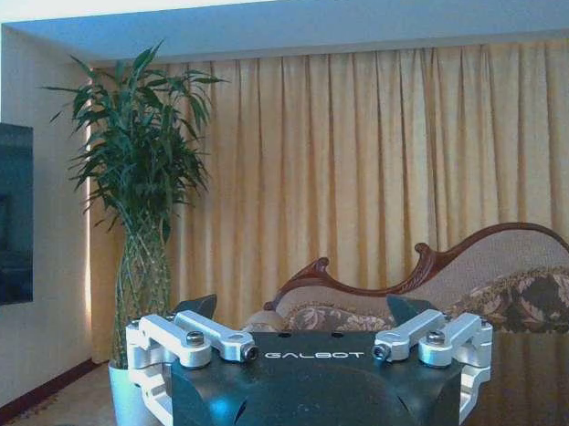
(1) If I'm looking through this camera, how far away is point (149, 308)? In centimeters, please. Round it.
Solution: 214 cm.
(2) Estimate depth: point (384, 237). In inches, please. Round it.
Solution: 100 in.
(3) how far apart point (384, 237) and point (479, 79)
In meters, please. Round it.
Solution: 1.32 m.
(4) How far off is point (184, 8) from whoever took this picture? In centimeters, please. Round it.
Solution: 196 cm.
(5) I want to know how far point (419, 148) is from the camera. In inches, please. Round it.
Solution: 99 in.
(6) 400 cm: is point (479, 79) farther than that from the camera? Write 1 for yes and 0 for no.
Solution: 0
